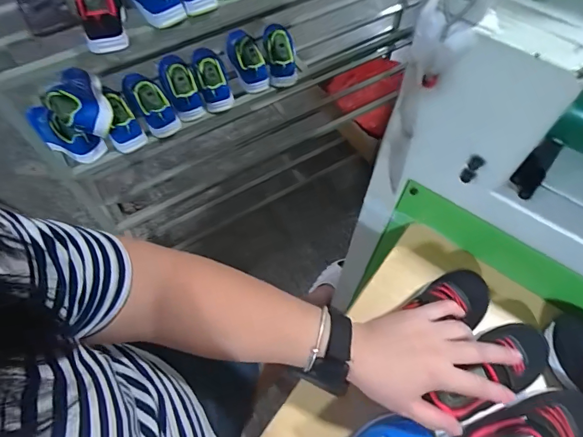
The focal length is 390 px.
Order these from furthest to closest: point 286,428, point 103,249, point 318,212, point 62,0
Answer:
point 318,212 > point 62,0 > point 286,428 > point 103,249

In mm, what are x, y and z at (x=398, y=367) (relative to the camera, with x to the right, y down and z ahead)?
(106, 147, 381)

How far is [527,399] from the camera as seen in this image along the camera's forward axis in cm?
44.2

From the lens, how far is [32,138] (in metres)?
0.710

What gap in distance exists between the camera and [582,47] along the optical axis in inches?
12.60

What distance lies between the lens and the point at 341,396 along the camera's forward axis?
1.469ft

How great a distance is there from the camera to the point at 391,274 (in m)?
0.528

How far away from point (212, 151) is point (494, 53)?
49.13 inches

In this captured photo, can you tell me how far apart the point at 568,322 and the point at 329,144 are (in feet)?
3.416

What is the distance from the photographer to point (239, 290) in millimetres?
387

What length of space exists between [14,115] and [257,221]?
2.717ft

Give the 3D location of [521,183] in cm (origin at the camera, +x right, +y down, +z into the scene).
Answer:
(26.0, -4.0, 43.8)

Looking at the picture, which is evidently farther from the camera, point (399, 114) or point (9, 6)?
point (9, 6)

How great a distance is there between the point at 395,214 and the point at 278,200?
2.546 feet

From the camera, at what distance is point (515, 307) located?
0.513 meters

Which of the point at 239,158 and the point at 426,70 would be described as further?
the point at 239,158

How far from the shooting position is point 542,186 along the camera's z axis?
0.444m

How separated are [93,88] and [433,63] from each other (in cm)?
66.7

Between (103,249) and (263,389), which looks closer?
(103,249)

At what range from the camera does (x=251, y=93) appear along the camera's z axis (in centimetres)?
93.0

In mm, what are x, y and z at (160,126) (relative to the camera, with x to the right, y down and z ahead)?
(-280, -196, 828)

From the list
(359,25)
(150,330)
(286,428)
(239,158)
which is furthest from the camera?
(239,158)

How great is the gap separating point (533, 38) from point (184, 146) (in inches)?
52.32
